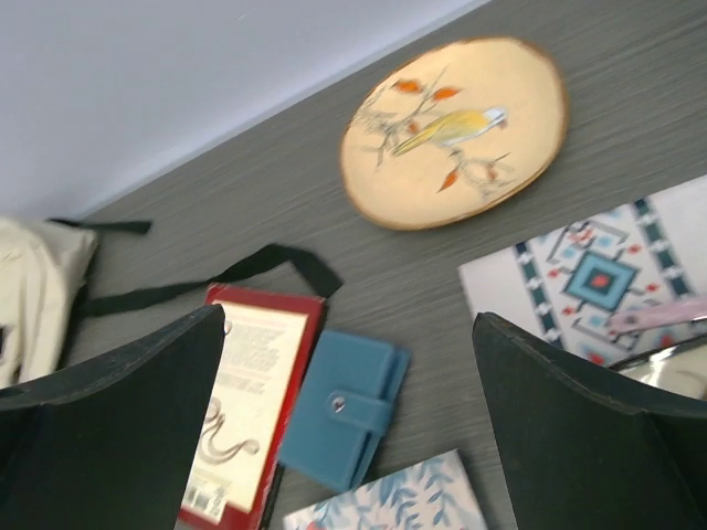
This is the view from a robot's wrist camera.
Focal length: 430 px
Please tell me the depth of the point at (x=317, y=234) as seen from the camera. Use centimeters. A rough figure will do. 42 centimeters, roughly.
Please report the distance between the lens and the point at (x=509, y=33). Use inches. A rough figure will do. Somewhere near 16 inches.
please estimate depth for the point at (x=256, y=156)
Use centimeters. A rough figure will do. 52 centimeters, roughly.
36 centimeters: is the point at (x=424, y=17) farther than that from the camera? yes
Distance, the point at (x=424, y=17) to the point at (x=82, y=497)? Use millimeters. 529 millimeters
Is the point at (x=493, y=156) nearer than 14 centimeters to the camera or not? no
